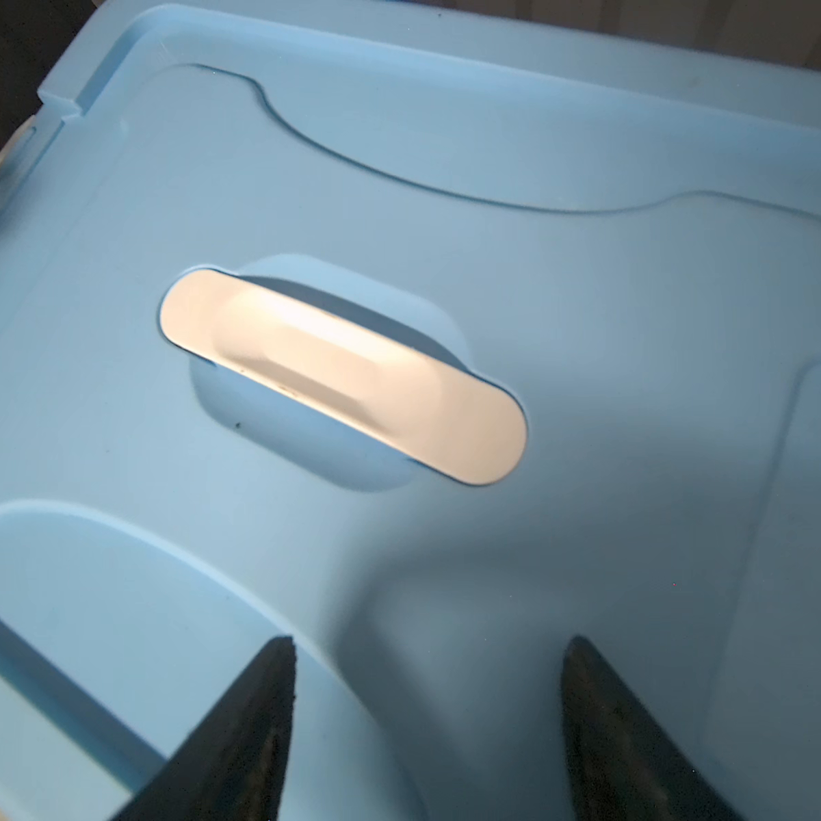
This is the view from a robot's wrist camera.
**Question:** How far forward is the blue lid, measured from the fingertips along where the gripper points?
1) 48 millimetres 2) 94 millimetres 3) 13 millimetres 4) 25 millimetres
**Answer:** 1

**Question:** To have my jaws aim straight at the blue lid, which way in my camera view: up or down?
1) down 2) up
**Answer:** 2

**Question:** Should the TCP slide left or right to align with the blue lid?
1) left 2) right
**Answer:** 2

